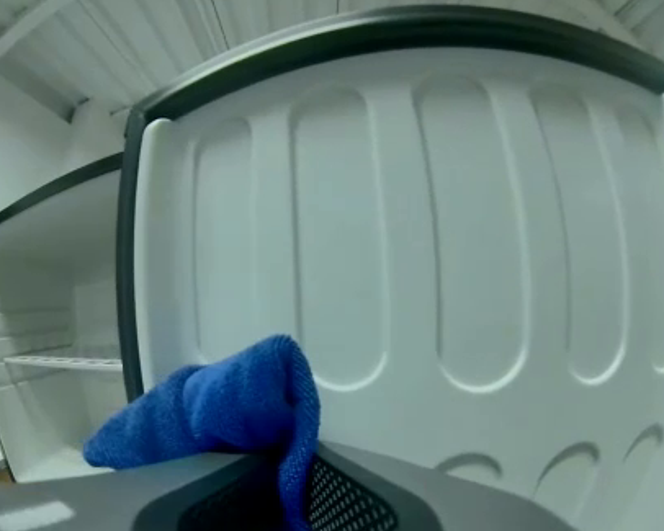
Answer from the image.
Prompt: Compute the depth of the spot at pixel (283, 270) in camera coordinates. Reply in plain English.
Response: Roughly 0.11 m.

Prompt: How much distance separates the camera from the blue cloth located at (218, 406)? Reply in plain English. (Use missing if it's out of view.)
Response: Looks like 0.08 m.

